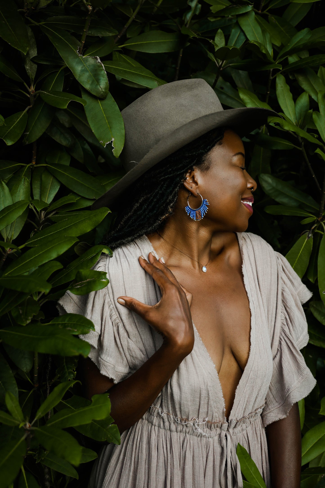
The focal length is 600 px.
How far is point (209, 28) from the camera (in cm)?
124.2
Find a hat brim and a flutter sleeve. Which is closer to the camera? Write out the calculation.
Hat brim: at (186, 136), depth ≈ 96.0 cm
Flutter sleeve: at (288, 347), depth ≈ 105.6 cm
Compare the depths: 96.0 < 105.6
Closer: hat brim
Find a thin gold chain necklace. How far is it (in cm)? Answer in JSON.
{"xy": [185, 254], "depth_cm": 105.8}
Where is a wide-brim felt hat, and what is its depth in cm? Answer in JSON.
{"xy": [173, 126], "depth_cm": 98.8}
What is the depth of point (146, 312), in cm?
93.6
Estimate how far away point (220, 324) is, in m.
1.02
